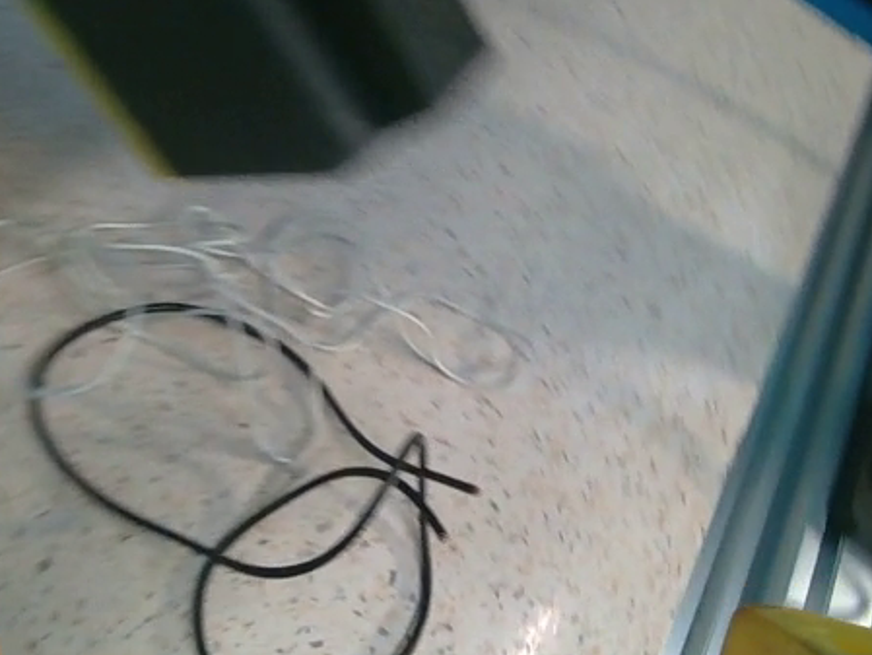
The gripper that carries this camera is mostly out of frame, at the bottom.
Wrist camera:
Input: Align with the ribbed aluminium rail near <771, 488>: left or right?
Output: right
Input: At what distance from the camera does the ribbed aluminium rail near <771, 488> appear, in cm? Number only.
Output: 31.5
